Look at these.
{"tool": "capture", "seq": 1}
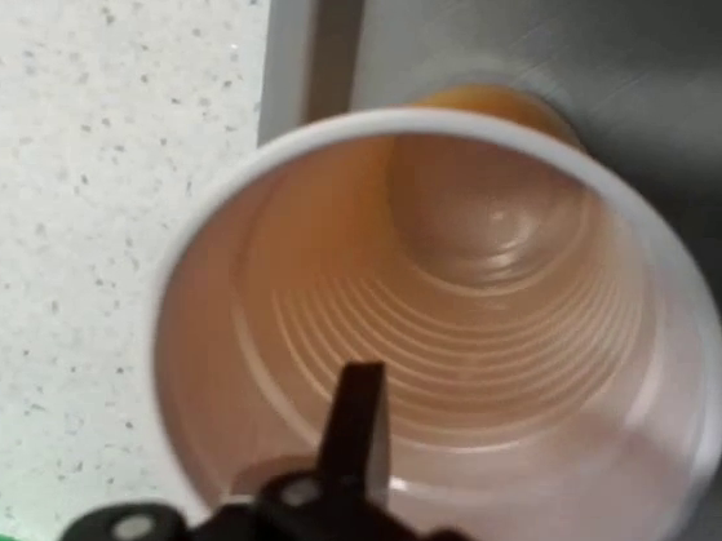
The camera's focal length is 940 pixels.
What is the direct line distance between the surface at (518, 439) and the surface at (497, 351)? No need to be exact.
0.03 m.
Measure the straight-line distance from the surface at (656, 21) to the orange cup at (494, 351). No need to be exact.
0.09 m.
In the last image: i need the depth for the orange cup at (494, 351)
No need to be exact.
0.23 m.
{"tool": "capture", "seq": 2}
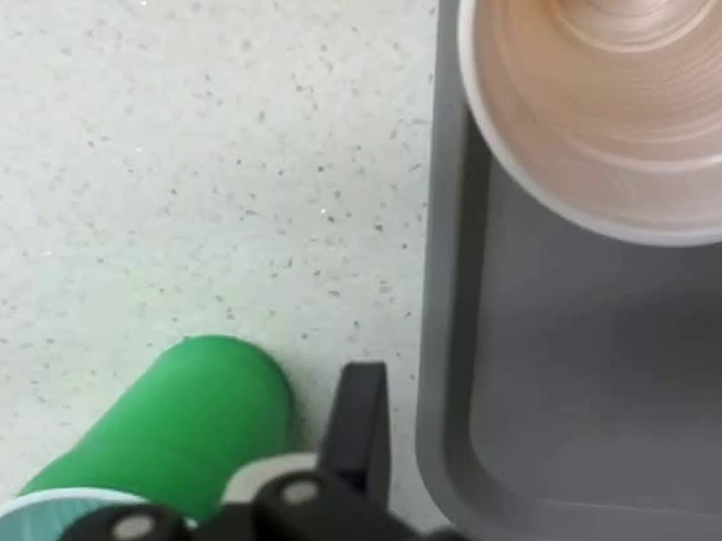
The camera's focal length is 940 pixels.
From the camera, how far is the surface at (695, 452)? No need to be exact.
0.37 m.
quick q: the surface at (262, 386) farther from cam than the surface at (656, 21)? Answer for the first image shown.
No.
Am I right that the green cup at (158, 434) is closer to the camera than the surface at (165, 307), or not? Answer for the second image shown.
Yes.
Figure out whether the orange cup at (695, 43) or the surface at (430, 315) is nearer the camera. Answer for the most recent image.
The orange cup at (695, 43).
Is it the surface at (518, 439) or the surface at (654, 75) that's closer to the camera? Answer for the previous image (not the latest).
The surface at (518, 439).
